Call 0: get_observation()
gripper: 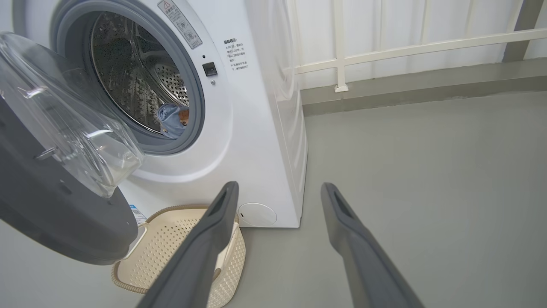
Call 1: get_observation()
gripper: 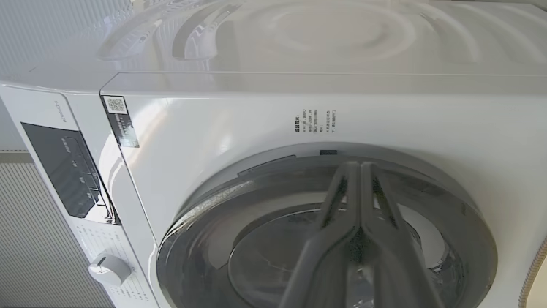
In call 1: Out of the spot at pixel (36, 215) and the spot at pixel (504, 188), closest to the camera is the spot at pixel (504, 188).
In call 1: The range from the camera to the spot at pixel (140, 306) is 0.653 m.
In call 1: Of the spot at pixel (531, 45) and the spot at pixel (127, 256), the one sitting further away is the spot at pixel (127, 256).
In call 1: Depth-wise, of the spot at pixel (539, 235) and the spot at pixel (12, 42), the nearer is the spot at pixel (539, 235).
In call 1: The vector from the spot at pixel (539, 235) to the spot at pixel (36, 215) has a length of 1.856 m.
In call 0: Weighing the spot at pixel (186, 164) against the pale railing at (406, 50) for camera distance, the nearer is the spot at pixel (186, 164).
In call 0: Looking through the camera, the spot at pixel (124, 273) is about 0.465 m away.
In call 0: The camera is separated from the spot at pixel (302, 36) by 1.021 m.
